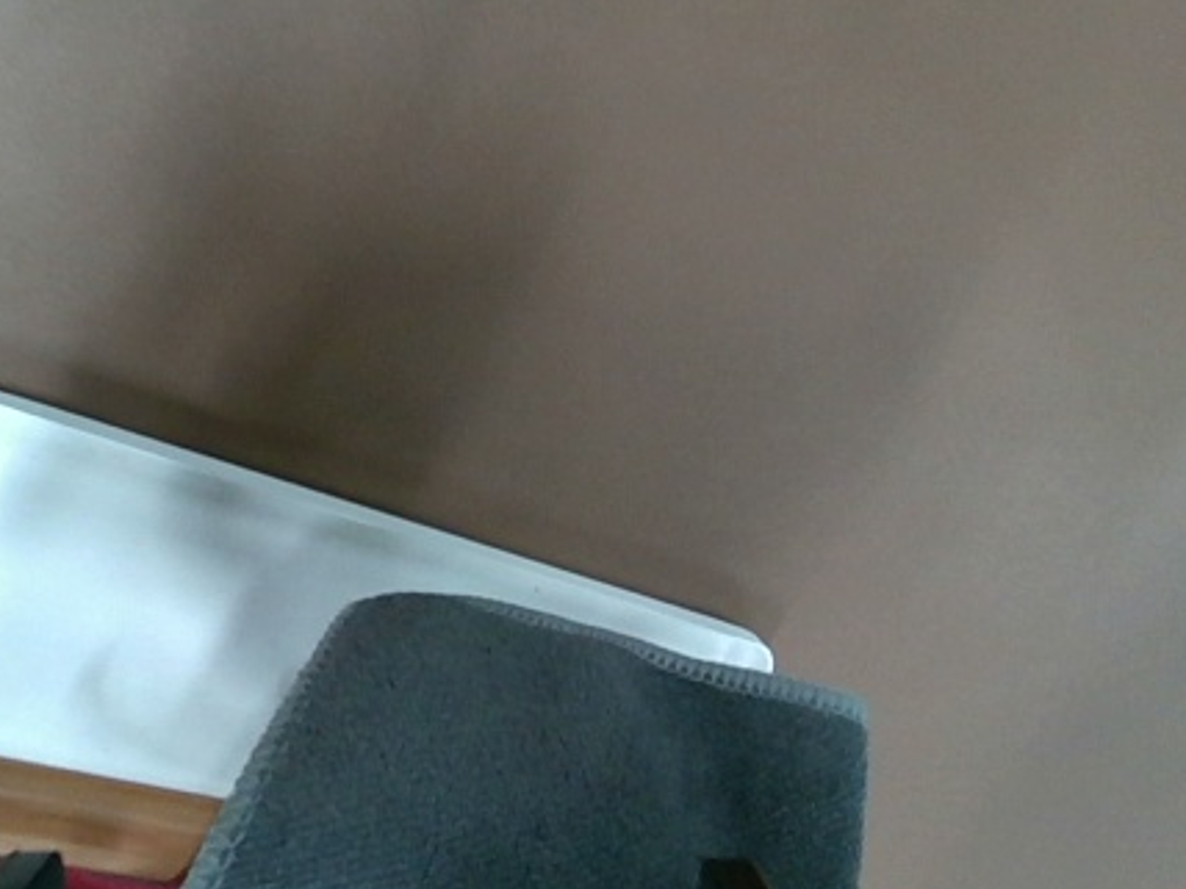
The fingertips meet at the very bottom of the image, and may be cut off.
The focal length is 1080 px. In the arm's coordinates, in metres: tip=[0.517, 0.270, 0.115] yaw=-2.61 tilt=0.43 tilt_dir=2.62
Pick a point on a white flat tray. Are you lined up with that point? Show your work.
White flat tray: pixel (59, 602)
Where the gripper would land: (357, 750)
Error right in the picture ≈ -0.061 m
Error up in the picture ≈ -0.015 m, after correcting for the viewing angle (in raw pixels, the point is above the landing spot)
Picture right, in the arm's axes = (cos(yaw), sin(yaw)) = (cos(-2.61), sin(-2.61)) = (-0.862, -0.507)
Picture up, in the arm's axes = (-sin(yaw), cos(yaw)) = (0.507, -0.862)
Move = error right * picture right + error up * picture up = -0.061 * (-0.862, -0.507) + (-0.015) * (0.507, -0.862) = (0.045, 0.044) m
Target = tip + move = (0.517, 0.270) + (0.045, 0.044) = (0.562, 0.314) m
Length of the move = sqrt(0.045^2 + 0.044^2) = 0.063 m
Lined up (within 0.02 m)? 0.063 >= 0.02, so no
